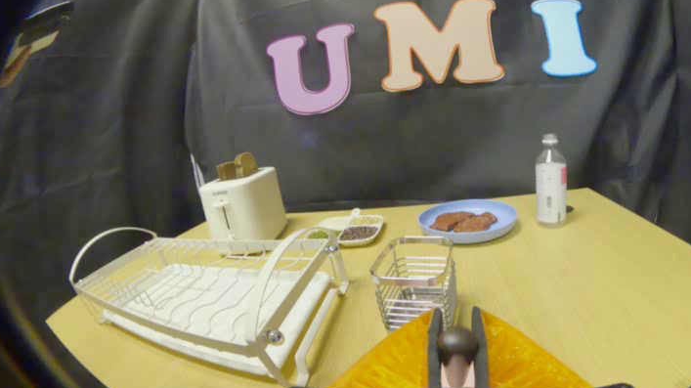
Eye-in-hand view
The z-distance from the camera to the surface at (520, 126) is 78.4 centimeters.
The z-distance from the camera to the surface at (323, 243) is 46.0 centimeters.
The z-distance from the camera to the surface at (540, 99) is 74.3 centimeters.
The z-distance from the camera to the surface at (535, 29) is 69.7 centimeters.
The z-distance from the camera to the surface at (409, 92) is 87.4 centimeters.
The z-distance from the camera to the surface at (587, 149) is 70.2 centimeters.
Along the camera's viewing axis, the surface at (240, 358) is 30.8 centimeters out.
